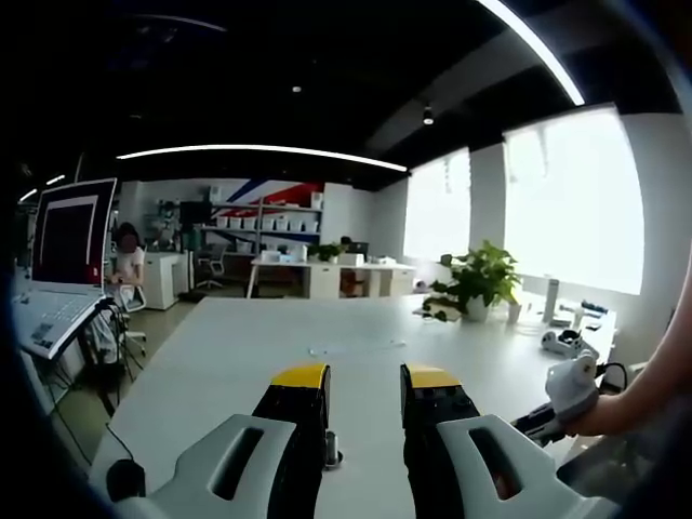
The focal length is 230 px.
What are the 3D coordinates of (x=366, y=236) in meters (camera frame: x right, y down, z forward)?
(0.155, -0.623, 5.287)

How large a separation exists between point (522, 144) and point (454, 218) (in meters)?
1.635

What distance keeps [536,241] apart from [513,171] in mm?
1032

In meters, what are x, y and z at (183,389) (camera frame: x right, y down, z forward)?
(-0.346, 0.249, 0.293)

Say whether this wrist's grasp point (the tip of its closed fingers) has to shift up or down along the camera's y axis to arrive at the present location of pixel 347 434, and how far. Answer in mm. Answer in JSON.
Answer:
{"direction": "down", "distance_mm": 219}

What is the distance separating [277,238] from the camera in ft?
14.749

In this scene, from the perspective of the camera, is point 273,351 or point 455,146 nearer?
point 273,351

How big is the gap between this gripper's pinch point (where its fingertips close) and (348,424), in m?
0.286

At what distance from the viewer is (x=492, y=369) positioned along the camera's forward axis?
0.470 meters

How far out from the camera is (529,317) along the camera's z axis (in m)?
0.874

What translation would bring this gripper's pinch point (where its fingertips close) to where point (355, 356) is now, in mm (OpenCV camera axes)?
(-8, 193, 437)

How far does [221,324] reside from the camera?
0.651 metres

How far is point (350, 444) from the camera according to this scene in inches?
10.26

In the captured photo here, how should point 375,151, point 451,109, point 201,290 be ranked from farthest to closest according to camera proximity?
point 375,151 → point 201,290 → point 451,109

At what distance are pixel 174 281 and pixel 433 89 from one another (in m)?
4.658

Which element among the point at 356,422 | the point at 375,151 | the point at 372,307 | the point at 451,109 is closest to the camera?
the point at 356,422

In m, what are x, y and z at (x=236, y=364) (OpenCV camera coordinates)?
(-0.289, 0.239, 0.440)

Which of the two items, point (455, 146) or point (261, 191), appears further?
point (261, 191)

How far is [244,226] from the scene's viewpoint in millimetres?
4218

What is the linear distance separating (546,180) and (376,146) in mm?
3263

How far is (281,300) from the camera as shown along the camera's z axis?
1046 millimetres

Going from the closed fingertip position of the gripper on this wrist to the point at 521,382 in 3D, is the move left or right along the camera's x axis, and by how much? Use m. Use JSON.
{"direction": "right", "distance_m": 0.392}

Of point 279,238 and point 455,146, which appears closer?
point 455,146

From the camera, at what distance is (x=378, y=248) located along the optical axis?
5081 mm

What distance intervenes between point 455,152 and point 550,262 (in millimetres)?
2434

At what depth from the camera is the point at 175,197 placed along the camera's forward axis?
3590mm

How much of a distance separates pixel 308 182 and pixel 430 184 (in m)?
2.666
